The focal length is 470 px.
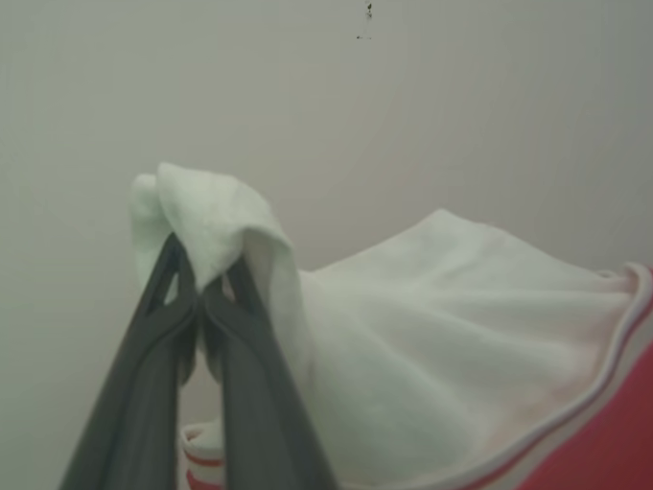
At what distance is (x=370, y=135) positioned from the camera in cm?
36.6

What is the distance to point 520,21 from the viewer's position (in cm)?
38.1

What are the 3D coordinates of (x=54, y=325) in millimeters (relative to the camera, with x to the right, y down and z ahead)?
(-208, 64, 331)

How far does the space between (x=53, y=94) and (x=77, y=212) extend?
0.090 metres

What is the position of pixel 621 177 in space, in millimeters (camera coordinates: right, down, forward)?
(227, -54, 418)

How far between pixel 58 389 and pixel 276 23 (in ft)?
1.082

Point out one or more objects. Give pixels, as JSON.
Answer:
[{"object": "garment", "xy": [449, 340]}]

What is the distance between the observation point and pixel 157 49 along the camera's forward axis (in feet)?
1.042

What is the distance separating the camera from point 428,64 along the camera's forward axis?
14.42 inches

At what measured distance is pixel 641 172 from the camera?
1.383ft

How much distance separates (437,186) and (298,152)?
0.110 m

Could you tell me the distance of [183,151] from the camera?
0.335m

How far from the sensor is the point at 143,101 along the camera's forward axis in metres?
0.321

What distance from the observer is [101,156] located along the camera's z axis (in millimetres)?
321

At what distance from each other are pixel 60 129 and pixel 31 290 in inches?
4.94

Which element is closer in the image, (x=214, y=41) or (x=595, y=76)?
(x=214, y=41)

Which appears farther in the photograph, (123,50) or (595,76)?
(595,76)
